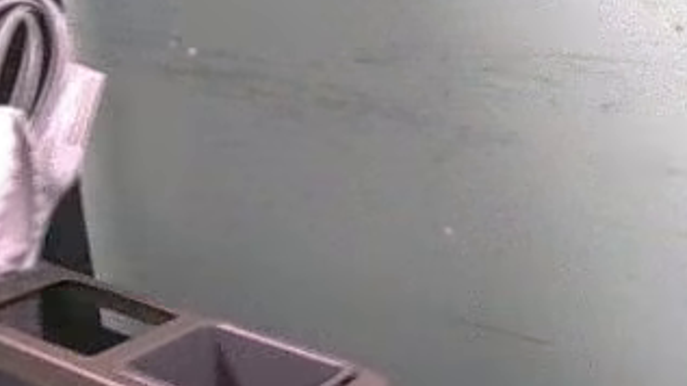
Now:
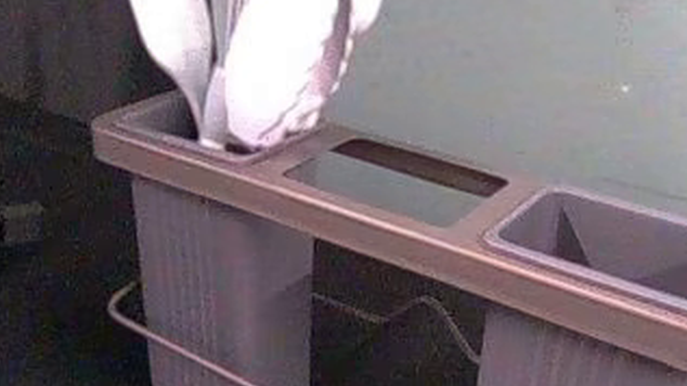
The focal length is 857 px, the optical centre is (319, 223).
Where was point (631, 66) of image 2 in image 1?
[453, 210]
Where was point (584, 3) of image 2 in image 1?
[408, 153]
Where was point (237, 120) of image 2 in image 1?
out of view
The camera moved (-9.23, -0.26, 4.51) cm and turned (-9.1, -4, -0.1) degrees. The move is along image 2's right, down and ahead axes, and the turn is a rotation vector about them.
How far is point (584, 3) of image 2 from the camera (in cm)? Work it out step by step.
Same point in image 1: (408, 153)
Lens distortion: small
With the camera's turn undone = (408, 153) rotated by (9.1, 4, 0.1) degrees = (473, 12)
Parallax in x = 473 - 584 = -111 px
Pixels from centre = 473 - 319 = 154 px
Depth = (focal length × move right - pixels from centre × move ahead) / parallax = (857 × (-9.23) - 154 × 4.51) / (-111) = (-7910.11 - 694.54) / (-111) = -8604.65 / (-111) = 77.5 cm
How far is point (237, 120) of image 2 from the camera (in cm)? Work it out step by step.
Same point in image 1: out of view, so can't triangulate
Estimated depth ≈ 28.2 cm
